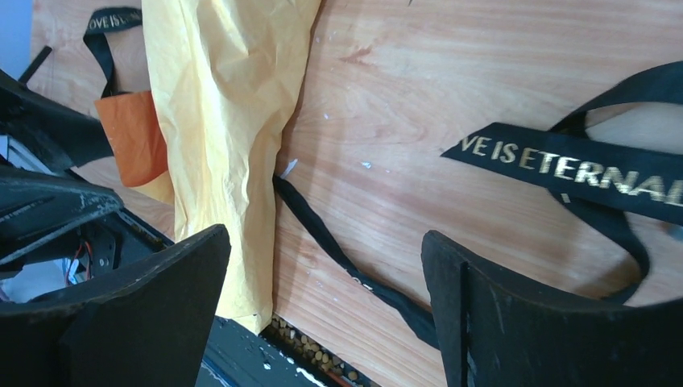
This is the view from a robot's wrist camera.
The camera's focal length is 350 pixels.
To slide the paper at (226, 46) away from the centre of the photo, which side of it should I push, left or right? -> right
Is the paper at (226, 46) neither left of the centre nor in the exact middle of the photo? -> no
Would the black strap at (114, 19) mostly fit inside a crop of the image's left half? -> yes
